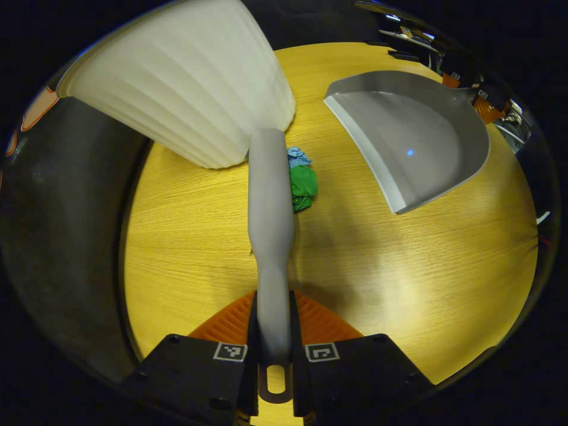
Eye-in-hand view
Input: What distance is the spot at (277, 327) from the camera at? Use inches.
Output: Maybe 3.5 in.
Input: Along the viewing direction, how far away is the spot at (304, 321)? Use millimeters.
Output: Close to 92 mm.
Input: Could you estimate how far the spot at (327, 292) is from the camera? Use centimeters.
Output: About 13.4 cm from the camera.
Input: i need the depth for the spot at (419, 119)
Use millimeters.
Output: Around 146 mm.
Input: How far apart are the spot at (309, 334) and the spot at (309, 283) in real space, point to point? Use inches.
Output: Just about 2.5 in.
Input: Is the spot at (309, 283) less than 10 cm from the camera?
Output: no
